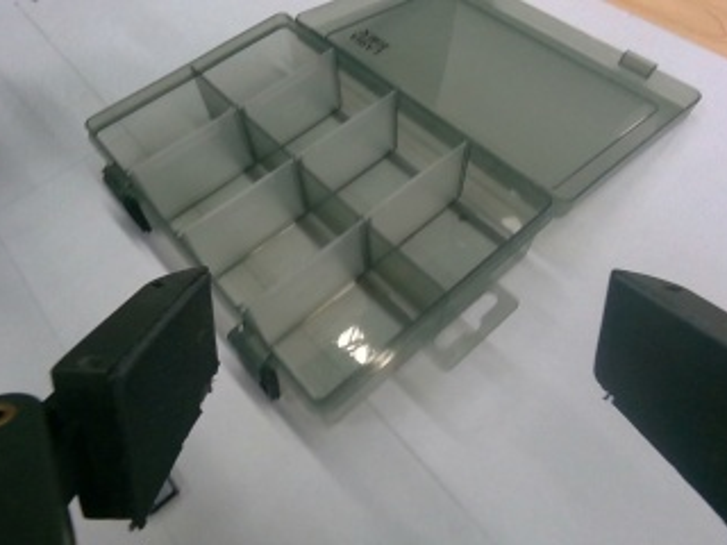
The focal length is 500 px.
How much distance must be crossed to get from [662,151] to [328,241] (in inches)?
7.50

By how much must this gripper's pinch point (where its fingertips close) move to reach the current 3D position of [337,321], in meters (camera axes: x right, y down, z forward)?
(-0.020, 0.016, 0.119)

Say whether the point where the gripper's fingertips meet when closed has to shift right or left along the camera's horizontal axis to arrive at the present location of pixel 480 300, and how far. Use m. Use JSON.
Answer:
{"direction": "right", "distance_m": 0.038}

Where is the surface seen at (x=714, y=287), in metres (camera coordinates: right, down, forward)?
(0.164, 0.007, 0.230)

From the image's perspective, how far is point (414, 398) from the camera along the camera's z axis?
0.212m

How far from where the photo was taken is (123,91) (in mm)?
323

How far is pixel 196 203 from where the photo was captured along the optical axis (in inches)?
10.64

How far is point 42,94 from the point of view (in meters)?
0.326

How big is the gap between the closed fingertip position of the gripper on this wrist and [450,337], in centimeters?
8.2

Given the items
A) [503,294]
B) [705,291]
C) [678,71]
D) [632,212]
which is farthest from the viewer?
[678,71]

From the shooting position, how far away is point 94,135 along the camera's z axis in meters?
0.246

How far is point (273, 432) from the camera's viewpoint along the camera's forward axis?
0.209 meters

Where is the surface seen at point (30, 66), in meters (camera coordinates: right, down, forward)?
(-0.233, -0.144, 0.341)

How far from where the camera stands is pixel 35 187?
0.286m

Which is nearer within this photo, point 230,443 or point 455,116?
point 230,443

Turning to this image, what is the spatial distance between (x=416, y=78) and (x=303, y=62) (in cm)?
7.2

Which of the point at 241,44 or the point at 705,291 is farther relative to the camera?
the point at 241,44

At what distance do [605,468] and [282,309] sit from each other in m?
0.145

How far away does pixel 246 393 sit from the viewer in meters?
0.218

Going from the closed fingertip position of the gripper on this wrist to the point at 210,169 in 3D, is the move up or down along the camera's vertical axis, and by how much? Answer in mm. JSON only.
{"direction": "up", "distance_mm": 61}

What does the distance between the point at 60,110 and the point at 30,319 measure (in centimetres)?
15.2

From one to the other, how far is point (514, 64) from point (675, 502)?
253mm

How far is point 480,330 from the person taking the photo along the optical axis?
0.187 meters

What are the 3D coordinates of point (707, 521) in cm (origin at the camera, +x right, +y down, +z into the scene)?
(12.8, 9.3, 18.4)

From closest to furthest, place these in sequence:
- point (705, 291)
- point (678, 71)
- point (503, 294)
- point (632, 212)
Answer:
point (503, 294)
point (705, 291)
point (632, 212)
point (678, 71)

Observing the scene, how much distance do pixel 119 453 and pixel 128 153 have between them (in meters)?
0.248
